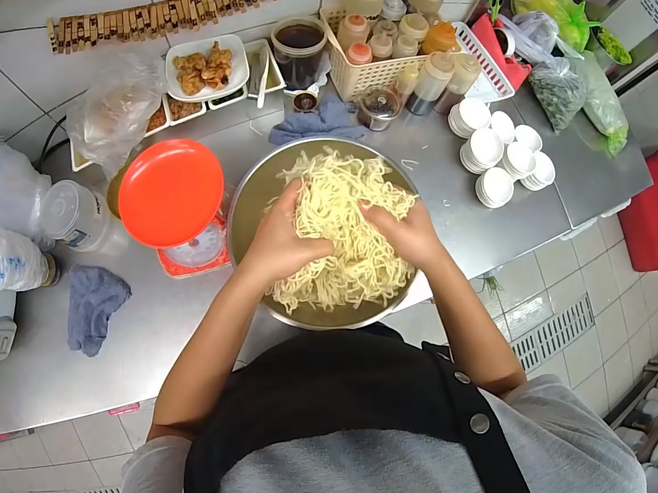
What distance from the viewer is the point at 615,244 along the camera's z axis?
1.57m

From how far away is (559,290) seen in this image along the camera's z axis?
150.3 centimetres

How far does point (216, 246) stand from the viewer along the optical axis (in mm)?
574

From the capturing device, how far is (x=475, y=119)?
0.62 m

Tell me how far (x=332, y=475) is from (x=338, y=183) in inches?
11.46

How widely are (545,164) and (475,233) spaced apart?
22.6cm

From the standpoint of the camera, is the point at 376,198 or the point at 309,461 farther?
the point at 376,198

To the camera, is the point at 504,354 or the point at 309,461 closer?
the point at 309,461

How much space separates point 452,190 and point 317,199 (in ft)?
1.35

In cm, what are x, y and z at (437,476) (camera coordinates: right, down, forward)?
(6.6, 14.0, 17.1)

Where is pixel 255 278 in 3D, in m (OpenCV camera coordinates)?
(-0.074, 0.032, 0.349)

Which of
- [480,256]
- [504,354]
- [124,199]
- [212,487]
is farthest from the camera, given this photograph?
[480,256]

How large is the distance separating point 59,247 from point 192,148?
0.42 metres

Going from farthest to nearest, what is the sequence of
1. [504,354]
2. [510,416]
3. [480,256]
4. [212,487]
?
[480,256] > [504,354] > [510,416] > [212,487]

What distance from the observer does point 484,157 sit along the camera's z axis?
622 mm

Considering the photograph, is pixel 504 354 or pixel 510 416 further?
pixel 504 354

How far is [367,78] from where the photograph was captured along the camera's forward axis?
0.61 metres

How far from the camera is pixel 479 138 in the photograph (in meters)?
0.62

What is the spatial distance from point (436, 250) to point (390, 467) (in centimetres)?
25.7

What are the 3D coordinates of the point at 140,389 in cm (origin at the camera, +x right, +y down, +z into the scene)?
(-35.6, 26.4, 54.6)

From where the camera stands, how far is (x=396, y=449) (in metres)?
0.20

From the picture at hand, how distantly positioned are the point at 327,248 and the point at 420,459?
9.28 inches

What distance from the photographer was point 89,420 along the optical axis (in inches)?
45.95
